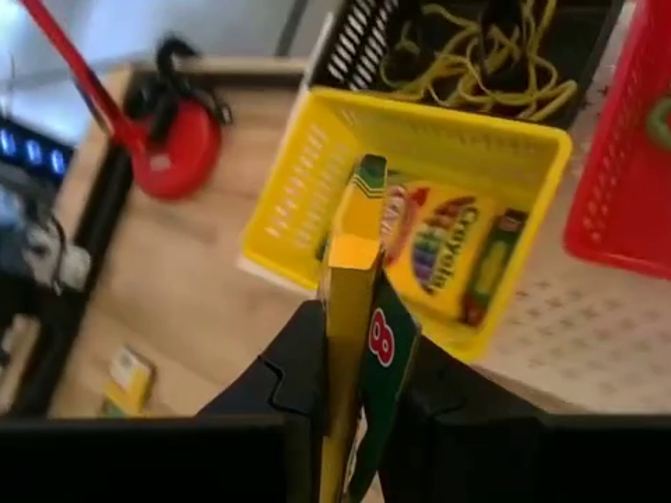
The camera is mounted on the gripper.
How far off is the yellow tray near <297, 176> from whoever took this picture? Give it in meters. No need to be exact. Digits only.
0.29
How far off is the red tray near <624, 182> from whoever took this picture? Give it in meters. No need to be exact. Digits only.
0.24
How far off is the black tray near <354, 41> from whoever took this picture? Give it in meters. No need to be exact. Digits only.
0.30
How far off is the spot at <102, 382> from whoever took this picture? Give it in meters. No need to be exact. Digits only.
0.59
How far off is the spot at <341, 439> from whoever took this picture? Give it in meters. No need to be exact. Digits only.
0.09
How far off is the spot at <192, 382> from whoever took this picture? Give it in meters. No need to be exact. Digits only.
0.52
